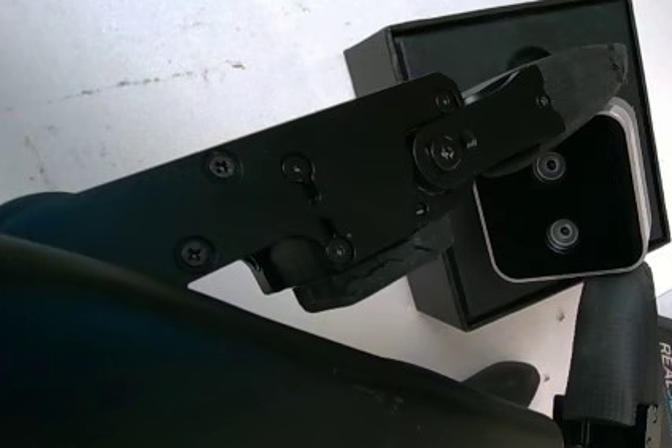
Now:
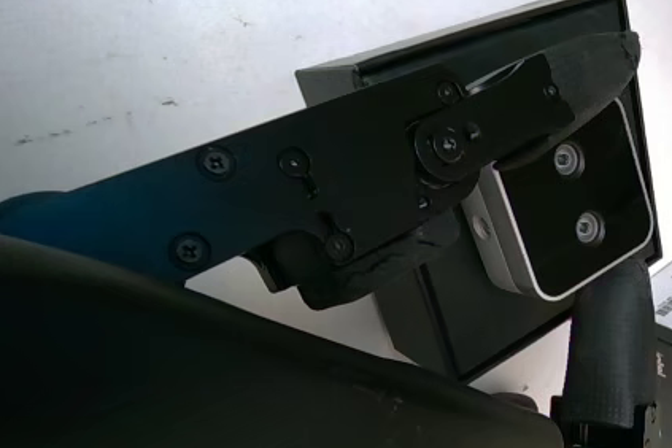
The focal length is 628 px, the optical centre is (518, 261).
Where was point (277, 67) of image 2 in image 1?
[328, 46]
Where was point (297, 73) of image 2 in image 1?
[345, 53]
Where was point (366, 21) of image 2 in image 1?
[404, 16]
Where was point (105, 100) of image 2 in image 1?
[187, 58]
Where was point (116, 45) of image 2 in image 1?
[201, 16]
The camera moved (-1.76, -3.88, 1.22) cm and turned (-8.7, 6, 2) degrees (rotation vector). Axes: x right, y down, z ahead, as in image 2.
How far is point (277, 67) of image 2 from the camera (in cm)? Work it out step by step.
In image 1: (328, 46)
Lens distortion: small
Without the rotation = (328, 46) rotated by (8.7, -6, -2) degrees = (227, -70)
Disparity in y = -70 - 67 = -137 px
Pixels from centre = -70 - 261 = -331 px
Depth = (focal length * move down - pixels from centre * move ahead) / disparity = (628 * (-3.88) - (-331) * 1.22) / (-137) = (-2436.64 - (-403.82)) / (-137) = -2032.82 / (-137) = 14.8 cm
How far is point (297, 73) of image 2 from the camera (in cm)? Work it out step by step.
In image 1: (345, 53)
Lens distortion: small
Without the rotation = (345, 53) rotated by (8.7, -6, -2) degrees = (248, -62)
Disparity in y = -62 - 73 = -135 px
Pixels from centre = -62 - 261 = -323 px
Depth = (focal length * move down - pixels from centre * move ahead) / disparity = (628 * (-3.88) - (-323) * 1.22) / (-135) = (-2436.64 - (-394.06)) / (-135) = -2042.58 / (-135) = 15.1 cm
